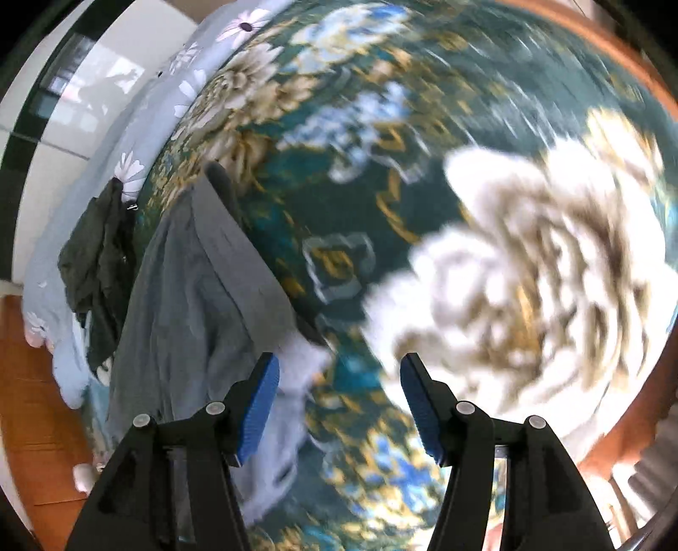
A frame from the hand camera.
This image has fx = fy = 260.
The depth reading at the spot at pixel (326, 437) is 16.9 cm.
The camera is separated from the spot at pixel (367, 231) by 17.1 cm.
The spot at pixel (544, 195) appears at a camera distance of 11.9 cm.
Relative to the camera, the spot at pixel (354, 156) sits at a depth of 18.2 cm.
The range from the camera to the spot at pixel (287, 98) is 23.2 cm.
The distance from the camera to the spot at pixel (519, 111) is 12.3 cm.
